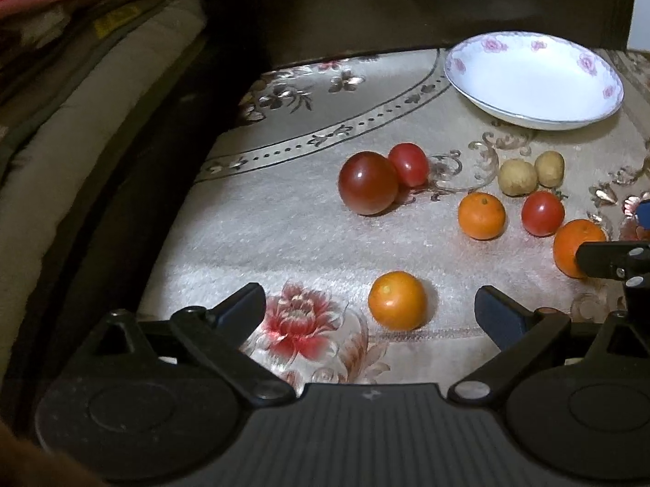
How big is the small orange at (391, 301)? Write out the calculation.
True size ≈ 3.1 cm
Edges: (367, 301), (428, 301)
Apparent size = 428 - 367 = 61 px
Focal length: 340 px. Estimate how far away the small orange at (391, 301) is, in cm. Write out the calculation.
Distance from the camera = focal length × true size / apparent size = 340 × 3.1 / 61 = 17.3 cm
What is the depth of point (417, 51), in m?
0.376
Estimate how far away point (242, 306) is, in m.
0.116
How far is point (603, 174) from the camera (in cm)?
22.6
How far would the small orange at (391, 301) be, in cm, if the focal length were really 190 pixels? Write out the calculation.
Distance from the camera = focal length × true size / apparent size = 190 × 3.1 / 61 = 9.7 cm
